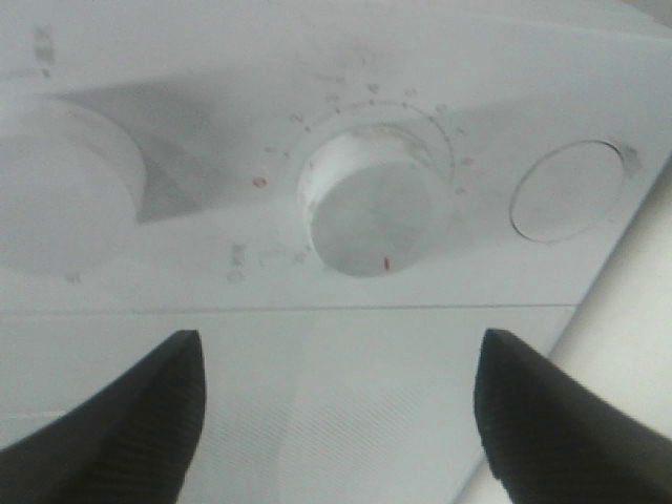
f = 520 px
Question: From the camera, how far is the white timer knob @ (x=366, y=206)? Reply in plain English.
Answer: The white timer knob @ (x=366, y=206) is at a depth of 12.4 centimetres.

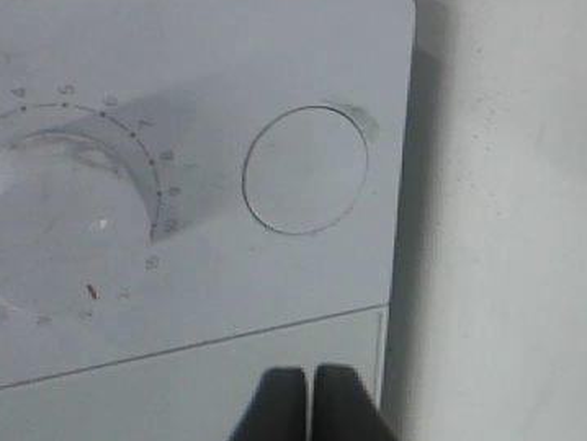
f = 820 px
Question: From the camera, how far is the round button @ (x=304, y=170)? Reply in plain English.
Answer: The round button @ (x=304, y=170) is at a depth of 20.9 centimetres.

